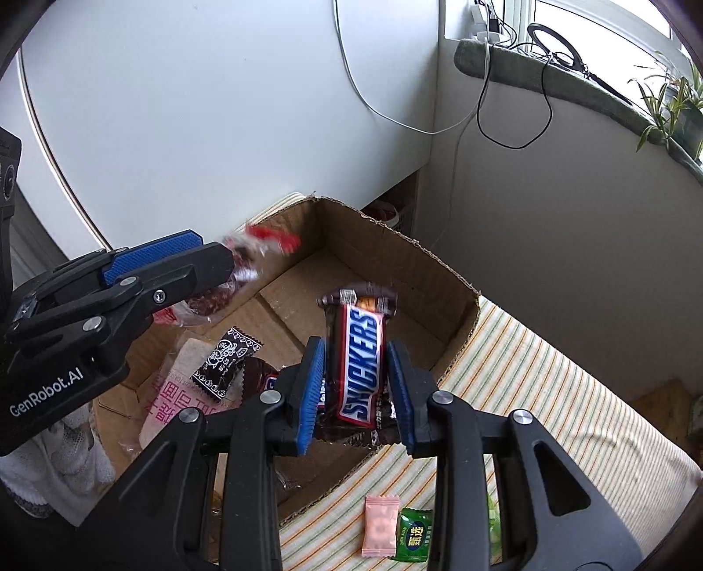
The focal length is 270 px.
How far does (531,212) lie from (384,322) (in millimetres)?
513

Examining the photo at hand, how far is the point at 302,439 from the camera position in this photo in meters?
0.07

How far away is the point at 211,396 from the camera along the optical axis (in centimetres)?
14.0

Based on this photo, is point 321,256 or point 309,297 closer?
point 309,297

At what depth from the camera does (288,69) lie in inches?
9.09

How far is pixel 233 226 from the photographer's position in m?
0.31

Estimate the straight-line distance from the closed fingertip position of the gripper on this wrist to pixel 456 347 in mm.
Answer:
57

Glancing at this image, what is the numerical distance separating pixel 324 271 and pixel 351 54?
0.967 feet

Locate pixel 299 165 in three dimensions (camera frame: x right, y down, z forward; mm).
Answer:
(-71, -149, 333)

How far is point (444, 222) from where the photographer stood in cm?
65.9

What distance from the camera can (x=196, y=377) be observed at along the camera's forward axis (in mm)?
145

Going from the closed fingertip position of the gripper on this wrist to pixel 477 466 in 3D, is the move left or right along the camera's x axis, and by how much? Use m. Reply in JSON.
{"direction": "right", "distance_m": 0.028}

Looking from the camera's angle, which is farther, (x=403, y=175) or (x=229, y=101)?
(x=403, y=175)

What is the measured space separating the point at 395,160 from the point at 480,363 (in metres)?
0.42

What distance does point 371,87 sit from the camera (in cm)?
33.3

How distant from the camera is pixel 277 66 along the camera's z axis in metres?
0.22

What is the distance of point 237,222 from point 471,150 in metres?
0.46

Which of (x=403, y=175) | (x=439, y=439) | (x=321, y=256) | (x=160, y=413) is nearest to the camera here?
(x=439, y=439)

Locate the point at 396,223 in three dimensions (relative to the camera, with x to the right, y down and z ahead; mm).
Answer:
(104, -134, 644)

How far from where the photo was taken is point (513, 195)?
18.47 inches

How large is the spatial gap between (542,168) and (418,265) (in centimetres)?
42.2

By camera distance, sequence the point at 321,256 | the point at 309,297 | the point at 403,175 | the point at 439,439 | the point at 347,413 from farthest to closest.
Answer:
the point at 403,175 > the point at 321,256 > the point at 309,297 > the point at 347,413 > the point at 439,439

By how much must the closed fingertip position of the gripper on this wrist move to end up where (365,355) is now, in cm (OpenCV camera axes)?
(0.4, -0.6, -2.2)

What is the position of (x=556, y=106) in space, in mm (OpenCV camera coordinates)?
(347, -296, 294)

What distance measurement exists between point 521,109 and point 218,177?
1.635 feet

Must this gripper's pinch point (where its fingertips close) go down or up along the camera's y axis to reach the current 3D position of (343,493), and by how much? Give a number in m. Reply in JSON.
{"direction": "down", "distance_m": 0.104}

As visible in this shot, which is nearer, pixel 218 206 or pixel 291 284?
pixel 291 284
